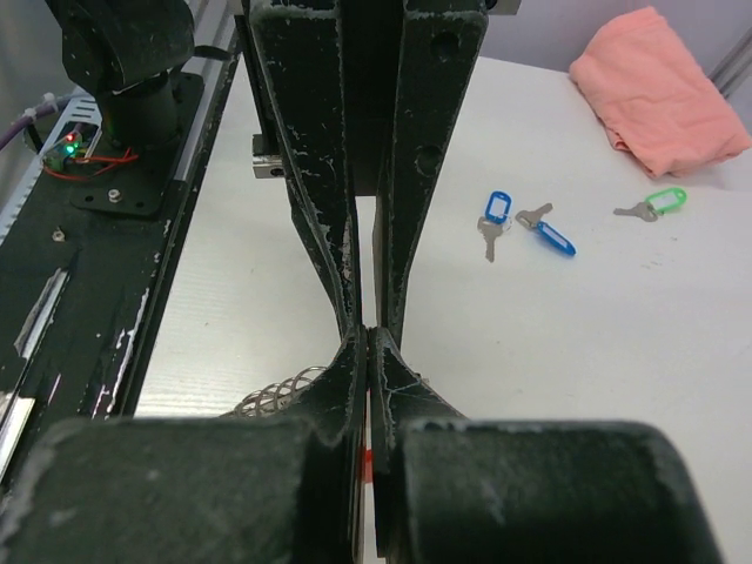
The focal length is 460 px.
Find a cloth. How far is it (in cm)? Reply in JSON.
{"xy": [664, 114], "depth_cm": 54.9}
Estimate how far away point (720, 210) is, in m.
0.535
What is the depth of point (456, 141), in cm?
51.3
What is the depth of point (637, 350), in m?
0.404
